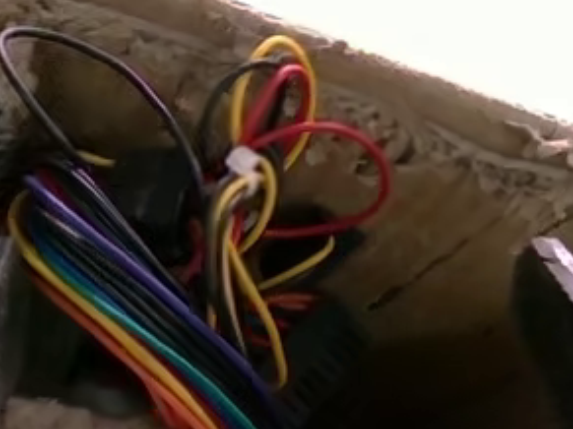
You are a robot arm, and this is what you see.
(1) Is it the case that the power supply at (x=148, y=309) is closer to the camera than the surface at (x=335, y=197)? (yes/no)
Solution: yes
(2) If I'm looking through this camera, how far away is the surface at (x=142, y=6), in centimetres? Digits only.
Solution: 17.5
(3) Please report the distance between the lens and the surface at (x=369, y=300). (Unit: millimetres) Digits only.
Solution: 250
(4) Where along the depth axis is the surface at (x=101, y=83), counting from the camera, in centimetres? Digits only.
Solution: 18.3
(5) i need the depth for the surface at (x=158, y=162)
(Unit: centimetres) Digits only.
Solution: 18.1
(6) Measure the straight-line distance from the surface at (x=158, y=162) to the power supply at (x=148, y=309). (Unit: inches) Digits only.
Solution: 1.4
